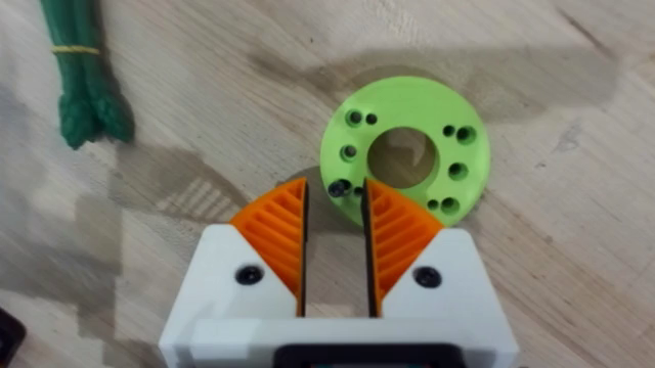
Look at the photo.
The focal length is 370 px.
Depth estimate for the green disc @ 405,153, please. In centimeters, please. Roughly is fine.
Approximately 20 centimeters.
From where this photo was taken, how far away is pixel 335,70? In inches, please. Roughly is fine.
Approximately 7 inches.
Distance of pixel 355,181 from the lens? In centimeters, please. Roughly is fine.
Approximately 19 centimeters.
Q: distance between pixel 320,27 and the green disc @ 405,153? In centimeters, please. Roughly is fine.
Approximately 8 centimeters.
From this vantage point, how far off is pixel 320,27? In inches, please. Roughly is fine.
Approximately 7 inches.
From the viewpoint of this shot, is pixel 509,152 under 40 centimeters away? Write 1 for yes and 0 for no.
1
